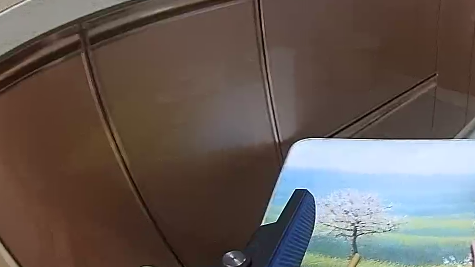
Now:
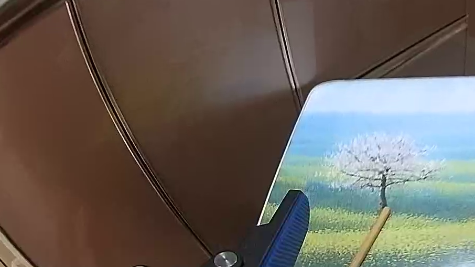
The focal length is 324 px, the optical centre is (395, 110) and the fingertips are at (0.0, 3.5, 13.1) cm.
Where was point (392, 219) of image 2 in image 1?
[361, 263]
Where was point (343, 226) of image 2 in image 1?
out of view
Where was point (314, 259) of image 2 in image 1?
out of view
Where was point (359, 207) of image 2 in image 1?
[334, 253]
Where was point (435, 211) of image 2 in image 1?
[397, 258]
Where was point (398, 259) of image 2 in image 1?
out of view
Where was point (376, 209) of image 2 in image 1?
[348, 255]
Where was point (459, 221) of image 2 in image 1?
[416, 266]
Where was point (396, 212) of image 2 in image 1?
[365, 257]
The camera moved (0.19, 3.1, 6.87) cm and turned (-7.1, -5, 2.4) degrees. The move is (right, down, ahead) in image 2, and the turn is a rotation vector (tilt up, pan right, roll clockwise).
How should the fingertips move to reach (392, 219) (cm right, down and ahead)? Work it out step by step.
In image 1: (361, 263)
Lens distortion: too large to triangulate
Depth ≈ 30.2 cm
Right of the camera ≈ -0.3 cm
Down from the camera ≈ 10.6 cm
From the fingertips = (right, down, depth) − fingertips = (-0.3, 10.6, 30.2) − (0.0, 3.5, 13.1) = (-0.3, 7.1, 17.1) cm
If I closed now, would that point be between the fingertips? no
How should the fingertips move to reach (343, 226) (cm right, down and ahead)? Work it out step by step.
In image 1: out of view, so can't triangulate
Depth ≈ 29.8 cm
Right of the camera ≈ -5.0 cm
Down from the camera ≈ 11.3 cm
From the fingertips = (right, down, depth) − fingertips = (-5.0, 11.3, 29.8) − (0.0, 3.5, 13.1) = (-5.0, 7.8, 16.7) cm
If I closed now, would that point be between the fingertips? no
